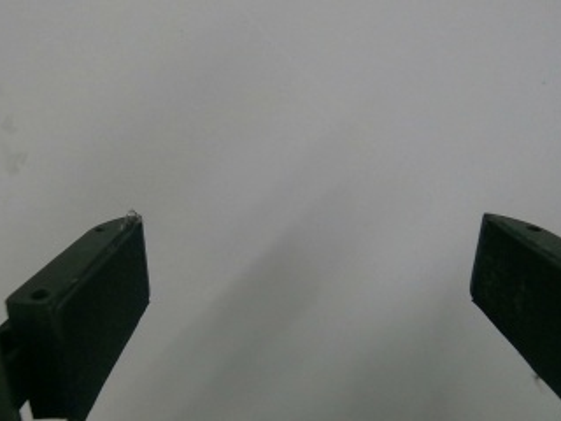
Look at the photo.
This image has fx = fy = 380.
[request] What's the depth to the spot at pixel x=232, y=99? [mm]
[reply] 183 mm.
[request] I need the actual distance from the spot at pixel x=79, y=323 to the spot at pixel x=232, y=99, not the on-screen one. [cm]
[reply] 13.9 cm.
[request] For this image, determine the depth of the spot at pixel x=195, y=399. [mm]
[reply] 145 mm.
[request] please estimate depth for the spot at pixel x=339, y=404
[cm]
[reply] 13.9 cm.
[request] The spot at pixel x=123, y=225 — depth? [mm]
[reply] 88 mm.
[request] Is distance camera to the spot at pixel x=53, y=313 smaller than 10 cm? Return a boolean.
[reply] True
